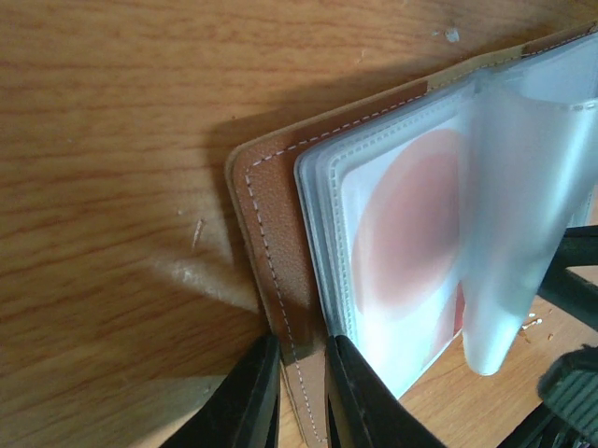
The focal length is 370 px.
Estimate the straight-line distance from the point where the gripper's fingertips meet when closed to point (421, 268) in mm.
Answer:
42

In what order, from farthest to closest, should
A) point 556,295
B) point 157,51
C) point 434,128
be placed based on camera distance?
point 556,295 → point 434,128 → point 157,51

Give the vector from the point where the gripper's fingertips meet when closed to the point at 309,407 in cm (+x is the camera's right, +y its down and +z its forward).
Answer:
(0.3, 2.0, 1.3)

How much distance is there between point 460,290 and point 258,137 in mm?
93

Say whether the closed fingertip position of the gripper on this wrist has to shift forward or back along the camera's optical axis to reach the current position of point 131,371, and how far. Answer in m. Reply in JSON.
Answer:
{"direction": "back", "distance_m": 0.019}

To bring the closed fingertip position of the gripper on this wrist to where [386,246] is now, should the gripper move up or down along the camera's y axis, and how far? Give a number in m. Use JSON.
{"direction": "up", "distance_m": 0.030}

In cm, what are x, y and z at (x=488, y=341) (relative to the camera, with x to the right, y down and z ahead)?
(7.1, 4.3, 13.5)

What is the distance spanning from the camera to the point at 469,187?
106 millimetres

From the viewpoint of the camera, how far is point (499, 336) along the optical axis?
0.13 m

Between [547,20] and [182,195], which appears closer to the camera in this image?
[182,195]

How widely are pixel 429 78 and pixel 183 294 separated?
0.08m

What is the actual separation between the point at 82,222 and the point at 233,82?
0.04m

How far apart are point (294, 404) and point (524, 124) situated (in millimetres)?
101

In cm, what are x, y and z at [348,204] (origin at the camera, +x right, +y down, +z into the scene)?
(1.1, -0.4, 7.5)

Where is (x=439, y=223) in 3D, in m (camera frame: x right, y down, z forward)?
(0.040, 0.000, 0.101)

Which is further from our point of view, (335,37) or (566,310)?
(566,310)

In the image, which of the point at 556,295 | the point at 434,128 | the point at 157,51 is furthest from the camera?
the point at 556,295

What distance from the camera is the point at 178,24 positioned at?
0.200 ft

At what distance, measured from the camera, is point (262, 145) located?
0.07 meters

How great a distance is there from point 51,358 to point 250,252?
1.64 inches

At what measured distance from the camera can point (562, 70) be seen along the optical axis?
0.364 feet

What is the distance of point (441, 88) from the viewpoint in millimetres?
93

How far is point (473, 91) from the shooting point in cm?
9.3

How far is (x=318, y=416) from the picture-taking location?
11.3 cm

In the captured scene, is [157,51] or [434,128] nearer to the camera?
[157,51]

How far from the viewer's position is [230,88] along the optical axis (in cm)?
6.9
